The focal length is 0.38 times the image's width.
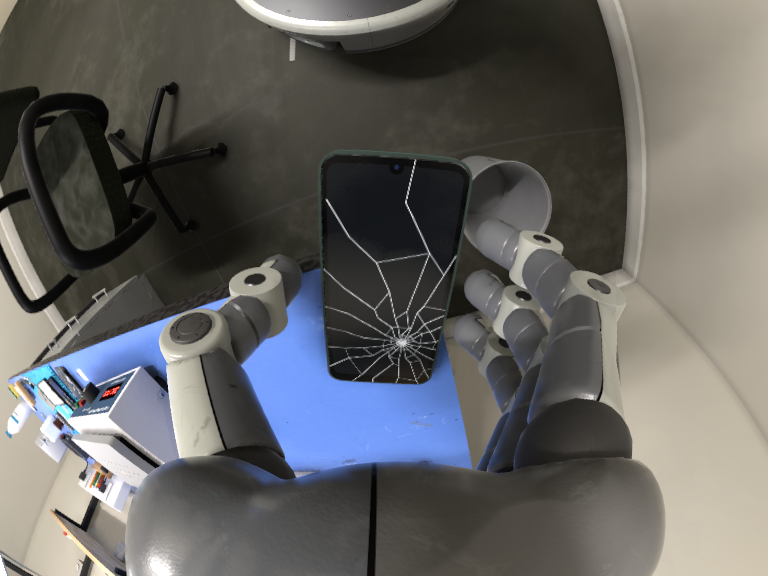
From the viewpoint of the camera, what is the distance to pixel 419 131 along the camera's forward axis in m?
0.780

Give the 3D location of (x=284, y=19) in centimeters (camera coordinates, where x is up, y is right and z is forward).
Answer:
(56.3, -20.9, 41.2)

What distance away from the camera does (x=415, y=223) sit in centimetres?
14.2

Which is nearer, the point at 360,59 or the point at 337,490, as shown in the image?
the point at 337,490

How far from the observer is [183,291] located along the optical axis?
108.7 centimetres

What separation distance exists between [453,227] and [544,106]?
910mm

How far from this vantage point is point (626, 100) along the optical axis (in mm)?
623

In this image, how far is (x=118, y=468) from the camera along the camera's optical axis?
19.5cm

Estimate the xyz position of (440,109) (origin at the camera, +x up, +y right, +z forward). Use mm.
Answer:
(520, 165, 742)

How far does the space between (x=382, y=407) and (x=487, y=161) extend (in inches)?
24.84

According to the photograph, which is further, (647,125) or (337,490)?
(647,125)

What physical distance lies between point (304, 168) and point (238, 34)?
520 mm

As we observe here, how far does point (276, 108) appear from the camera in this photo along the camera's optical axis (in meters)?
0.735

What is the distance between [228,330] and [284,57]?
0.916 metres

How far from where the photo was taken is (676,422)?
45.5 centimetres

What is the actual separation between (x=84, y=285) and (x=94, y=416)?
1.719m

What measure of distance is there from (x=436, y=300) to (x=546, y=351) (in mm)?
97

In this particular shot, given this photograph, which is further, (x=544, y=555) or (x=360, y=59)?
(x=360, y=59)

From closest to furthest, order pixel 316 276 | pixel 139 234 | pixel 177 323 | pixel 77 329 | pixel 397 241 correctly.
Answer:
pixel 177 323 < pixel 397 241 < pixel 316 276 < pixel 139 234 < pixel 77 329

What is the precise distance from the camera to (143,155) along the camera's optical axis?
2.184 feet

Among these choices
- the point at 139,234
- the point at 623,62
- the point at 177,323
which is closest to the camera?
the point at 177,323

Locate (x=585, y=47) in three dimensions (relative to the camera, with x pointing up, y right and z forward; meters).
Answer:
(0.786, 0.658, 0.571)

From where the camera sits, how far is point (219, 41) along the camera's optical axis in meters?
0.592
